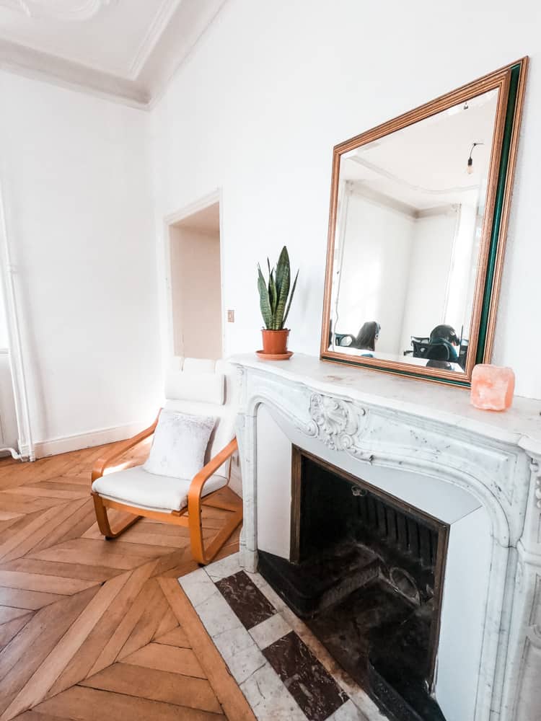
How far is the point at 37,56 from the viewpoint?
2.55m

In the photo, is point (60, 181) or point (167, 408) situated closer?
point (167, 408)

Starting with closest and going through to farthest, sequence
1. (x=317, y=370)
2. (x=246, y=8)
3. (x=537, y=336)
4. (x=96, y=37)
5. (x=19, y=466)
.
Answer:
1. (x=537, y=336)
2. (x=317, y=370)
3. (x=246, y=8)
4. (x=96, y=37)
5. (x=19, y=466)

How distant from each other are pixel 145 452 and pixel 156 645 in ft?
5.83

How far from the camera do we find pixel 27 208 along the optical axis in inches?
106

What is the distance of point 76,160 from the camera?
282cm

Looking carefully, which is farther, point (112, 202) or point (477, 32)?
point (112, 202)

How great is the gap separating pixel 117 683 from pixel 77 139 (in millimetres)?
3578

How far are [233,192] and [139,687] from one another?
2.46 meters

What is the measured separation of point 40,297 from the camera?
9.20ft

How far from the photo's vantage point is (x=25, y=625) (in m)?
1.43

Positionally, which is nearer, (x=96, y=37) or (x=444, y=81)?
(x=444, y=81)

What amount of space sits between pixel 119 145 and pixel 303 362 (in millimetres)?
2865

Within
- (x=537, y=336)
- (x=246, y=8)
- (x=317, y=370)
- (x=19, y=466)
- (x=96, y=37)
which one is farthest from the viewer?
(x=19, y=466)

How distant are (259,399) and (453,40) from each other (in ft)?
4.69

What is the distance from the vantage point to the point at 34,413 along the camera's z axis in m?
2.91

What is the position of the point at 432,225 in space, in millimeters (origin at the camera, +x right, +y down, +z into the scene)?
(554, -463, 1146)

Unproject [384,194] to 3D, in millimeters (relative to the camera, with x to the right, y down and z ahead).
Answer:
(441, -641, 1292)

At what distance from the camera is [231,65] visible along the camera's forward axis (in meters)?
2.03

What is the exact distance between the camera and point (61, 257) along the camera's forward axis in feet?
9.37

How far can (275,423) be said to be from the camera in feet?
5.24

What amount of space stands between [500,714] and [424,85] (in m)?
1.84

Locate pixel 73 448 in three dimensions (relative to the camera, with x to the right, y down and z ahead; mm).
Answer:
(-1834, 815, 3115)
